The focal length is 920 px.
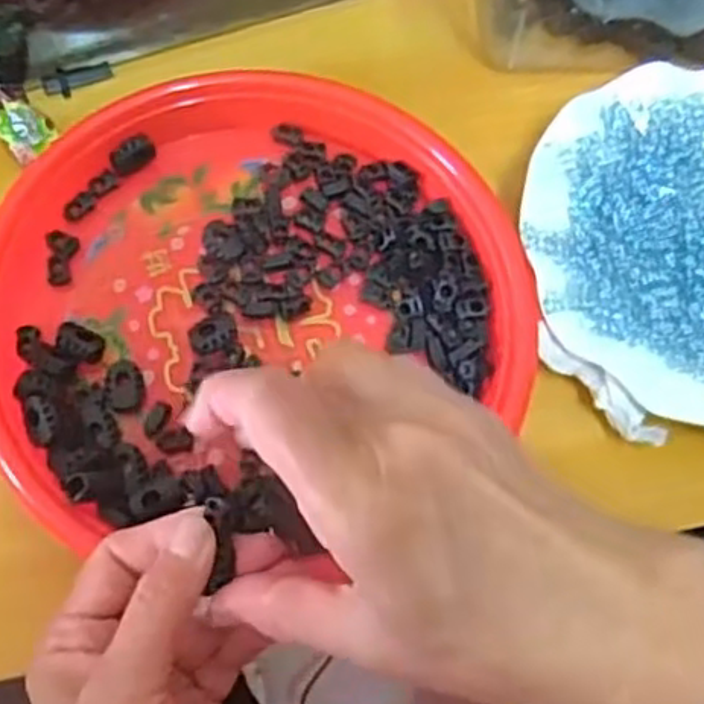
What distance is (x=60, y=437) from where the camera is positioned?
383 mm

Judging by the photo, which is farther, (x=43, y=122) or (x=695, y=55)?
(x=695, y=55)

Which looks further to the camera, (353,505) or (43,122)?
(43,122)

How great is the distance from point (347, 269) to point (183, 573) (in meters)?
0.18

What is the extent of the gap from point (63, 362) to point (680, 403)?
0.26m

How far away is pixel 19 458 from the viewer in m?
0.37

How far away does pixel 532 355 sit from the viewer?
40.1 cm

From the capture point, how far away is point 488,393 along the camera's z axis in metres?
0.41

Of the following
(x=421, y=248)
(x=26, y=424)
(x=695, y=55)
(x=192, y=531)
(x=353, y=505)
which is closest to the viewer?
(x=353, y=505)

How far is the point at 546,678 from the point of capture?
0.25m

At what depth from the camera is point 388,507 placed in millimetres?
247

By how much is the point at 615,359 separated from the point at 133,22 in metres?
0.28

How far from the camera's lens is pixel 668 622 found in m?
0.26

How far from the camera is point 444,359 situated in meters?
0.41

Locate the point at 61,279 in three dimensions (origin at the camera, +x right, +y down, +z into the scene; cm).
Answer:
(-13.5, -3.4, 41.5)

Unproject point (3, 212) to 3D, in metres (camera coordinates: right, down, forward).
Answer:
(-0.159, -0.064, 0.405)

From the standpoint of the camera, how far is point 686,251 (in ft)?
1.41

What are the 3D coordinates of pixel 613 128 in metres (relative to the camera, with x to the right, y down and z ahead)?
(0.124, -0.107, 0.448)

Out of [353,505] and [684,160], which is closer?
[353,505]

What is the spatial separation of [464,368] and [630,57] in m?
0.21

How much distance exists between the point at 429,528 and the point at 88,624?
135 millimetres

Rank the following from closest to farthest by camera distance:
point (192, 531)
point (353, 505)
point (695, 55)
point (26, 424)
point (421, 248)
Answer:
point (353, 505) → point (192, 531) → point (26, 424) → point (421, 248) → point (695, 55)

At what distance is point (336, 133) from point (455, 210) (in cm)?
7.2
